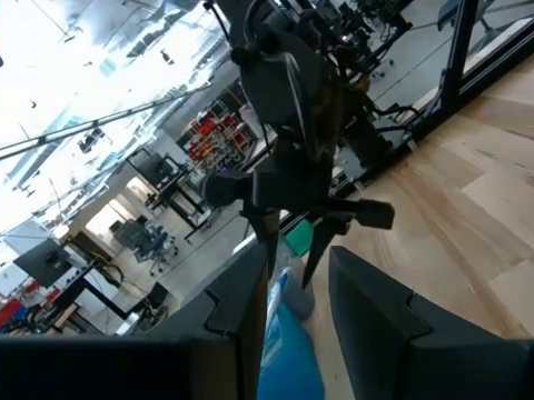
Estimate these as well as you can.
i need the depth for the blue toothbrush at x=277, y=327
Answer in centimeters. The depth of the blue toothbrush at x=277, y=327 is 36.3 centimeters.
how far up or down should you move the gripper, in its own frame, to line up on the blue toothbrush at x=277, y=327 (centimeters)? In the end effector's frame, the blue toothbrush at x=277, y=327's up/down displacement from the approach line is 18.6 centimeters down.
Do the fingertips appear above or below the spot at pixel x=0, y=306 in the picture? In the picture, the fingertips are above the spot at pixel x=0, y=306.
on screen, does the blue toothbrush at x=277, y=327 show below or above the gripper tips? In the camera image, the blue toothbrush at x=277, y=327 is below the gripper tips.
